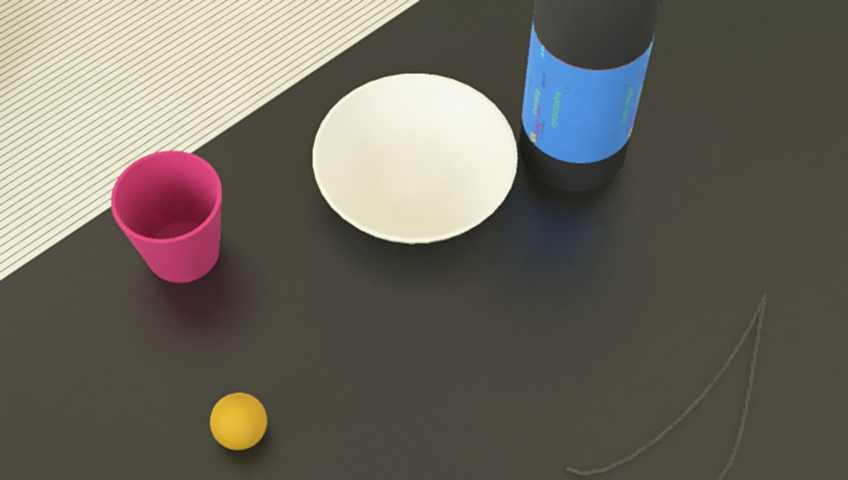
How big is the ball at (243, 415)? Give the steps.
Actual size ≈ 3.9 cm
Edges: (218, 441), (258, 401)
Apparent size = √((258 − 218)² + (441 − 401)²) = 57 px
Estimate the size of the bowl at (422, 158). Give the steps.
Actual size ≈ 15.9 cm
Edges: (313, 158), (516, 158)
Apparent size = 516 − 313 = 203 px
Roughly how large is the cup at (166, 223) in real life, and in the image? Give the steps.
Actual size ≈ 9.8 cm
Edges: (166, 151), (166, 279)
Apparent size = 279 − 151 = 128 px
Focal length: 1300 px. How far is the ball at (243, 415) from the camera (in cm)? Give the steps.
Distance = focal length × actual size / apparent size = 1300 × 3.9 / 57 = 88.9 cm
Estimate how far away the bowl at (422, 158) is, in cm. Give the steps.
Distance = focal length × actual size / apparent size = 1300 × 15.9 / 203 = 101.8 cm
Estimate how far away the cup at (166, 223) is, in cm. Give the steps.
Distance = focal length × actual size / apparent size = 1300 × 9.8 / 128 = 99.5 cm
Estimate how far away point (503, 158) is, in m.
1.031
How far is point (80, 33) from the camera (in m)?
2.215
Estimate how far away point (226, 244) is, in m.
1.022
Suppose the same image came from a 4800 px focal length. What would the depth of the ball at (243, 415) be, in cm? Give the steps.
Distance = focal length × actual size / apparent size = 4800 × 3.9 / 57 = 328.4 cm
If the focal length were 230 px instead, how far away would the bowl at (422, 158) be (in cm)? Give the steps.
Distance = focal length × actual size / apparent size = 230 × 15.9 / 203 = 18.0 cm
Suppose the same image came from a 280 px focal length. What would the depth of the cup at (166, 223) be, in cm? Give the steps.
Distance = focal length × actual size / apparent size = 280 × 9.8 / 128 = 21.4 cm
